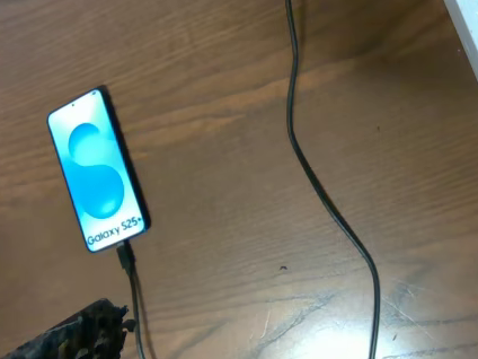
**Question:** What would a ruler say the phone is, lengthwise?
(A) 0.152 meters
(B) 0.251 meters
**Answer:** (A) 0.152 meters

